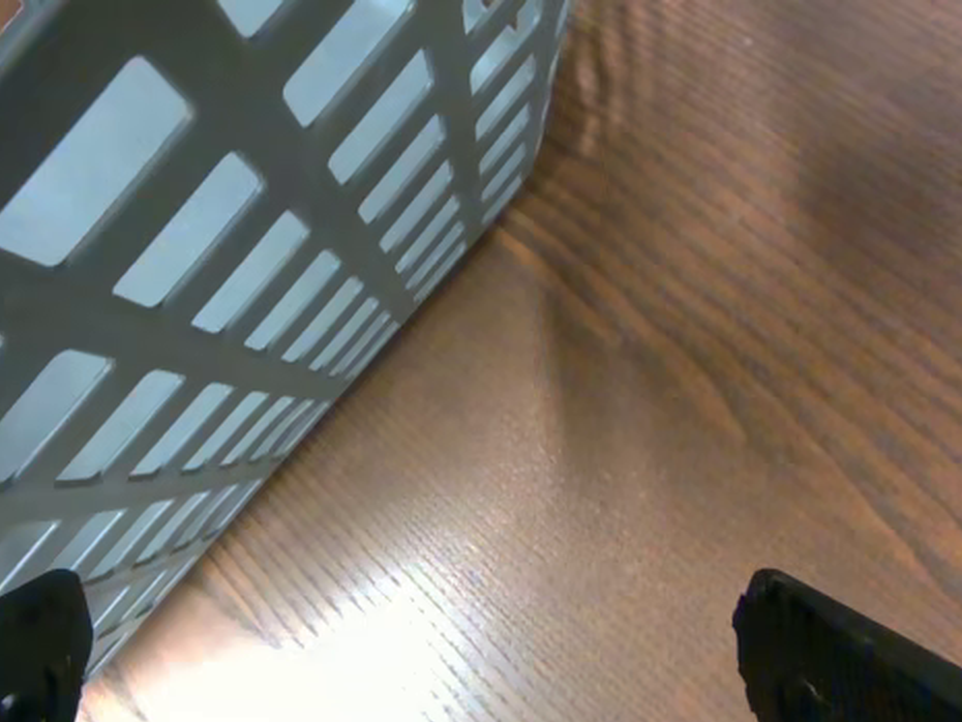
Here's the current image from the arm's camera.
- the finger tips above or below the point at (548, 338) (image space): below
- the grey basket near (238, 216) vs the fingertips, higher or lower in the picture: higher
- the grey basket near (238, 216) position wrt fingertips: 2.5 cm left, 4.8 cm up, 3.3 cm forward
